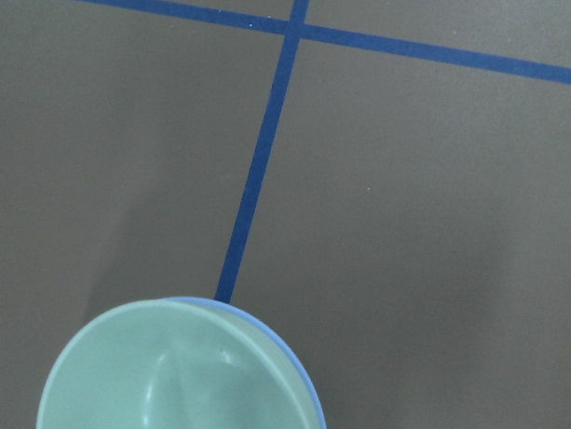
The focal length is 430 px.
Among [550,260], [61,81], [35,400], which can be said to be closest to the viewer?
[550,260]

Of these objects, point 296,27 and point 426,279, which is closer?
point 426,279

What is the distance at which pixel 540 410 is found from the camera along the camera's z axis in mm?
229

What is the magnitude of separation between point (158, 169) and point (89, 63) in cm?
9.0

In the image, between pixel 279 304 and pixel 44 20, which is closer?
pixel 279 304

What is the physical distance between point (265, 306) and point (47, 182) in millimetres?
163

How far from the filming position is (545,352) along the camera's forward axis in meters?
0.233

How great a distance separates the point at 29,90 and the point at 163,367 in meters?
0.206

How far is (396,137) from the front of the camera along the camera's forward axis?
25.9cm

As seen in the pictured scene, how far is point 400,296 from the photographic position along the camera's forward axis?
245 millimetres

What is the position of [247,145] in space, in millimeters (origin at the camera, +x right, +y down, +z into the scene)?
(-24, -43, 269)

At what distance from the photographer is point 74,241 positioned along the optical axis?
0.272 meters

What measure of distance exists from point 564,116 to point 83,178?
29.7cm

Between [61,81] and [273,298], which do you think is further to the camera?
[61,81]

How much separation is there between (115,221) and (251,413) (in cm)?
14.1

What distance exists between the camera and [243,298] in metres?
0.255

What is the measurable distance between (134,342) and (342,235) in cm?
12.8

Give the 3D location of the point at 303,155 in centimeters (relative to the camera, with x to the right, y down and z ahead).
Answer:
(1.1, -3.6, 26.4)

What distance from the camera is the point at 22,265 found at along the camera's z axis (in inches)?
10.77

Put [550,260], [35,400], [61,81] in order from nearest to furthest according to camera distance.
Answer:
[550,260], [35,400], [61,81]

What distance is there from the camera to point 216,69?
0.278m

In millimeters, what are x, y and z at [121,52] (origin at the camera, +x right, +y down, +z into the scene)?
(-109, -108, 288)

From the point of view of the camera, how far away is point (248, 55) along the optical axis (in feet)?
0.910
